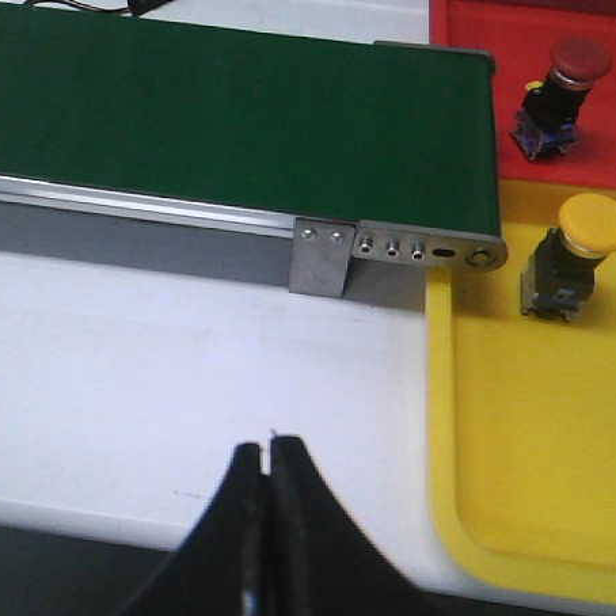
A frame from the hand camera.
Q1. If we want the gripper closer to the yellow tray at pixel (563, 426), do we nudge it right or left?
A1. right

Q2. What sideways direction in this view does the yellow cap at pixel (597, 224) need to be moved for it to be in line with the gripper?
A2. left

Q3. Hey, in this wrist-cam shot, is the yellow cap at pixel (597, 224) down or up from the yellow tray at pixel (563, 426)?
A3. up

